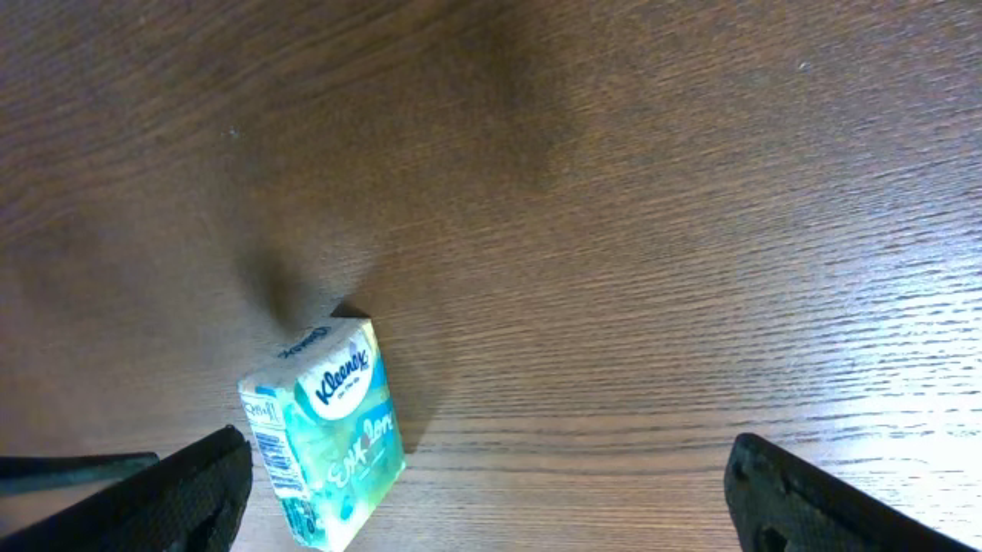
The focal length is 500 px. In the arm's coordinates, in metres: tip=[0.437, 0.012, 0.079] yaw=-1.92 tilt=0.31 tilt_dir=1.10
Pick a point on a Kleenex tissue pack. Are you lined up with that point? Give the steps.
Kleenex tissue pack: at (315, 399)
Going straight down, the gripper lands at: (564, 286)
Gap right in the image: about -0.078 m
Gap up in the image: about -0.038 m
Image right, in the arm's axes = (cos(yaw), sin(yaw)) = (cos(-1.92), sin(-1.92)) = (-0.342, -0.940)
Image up, in the arm's axes = (-sin(yaw), cos(yaw)) = (0.940, -0.342)
Move = gap right * image right + gap up * image up = -0.078 * (-0.342, -0.940) + (-0.038) * (0.940, -0.342) = (-0.009, 0.086) m
New position = tip + move = (0.437, 0.012) + (-0.009, 0.086) = (0.428, 0.098) m
Distance to move = sqrt((-0.009)^2 + 0.086^2) = 0.086 m
Lined up (within 0.02 m)? 0.086 >= 0.02, so no
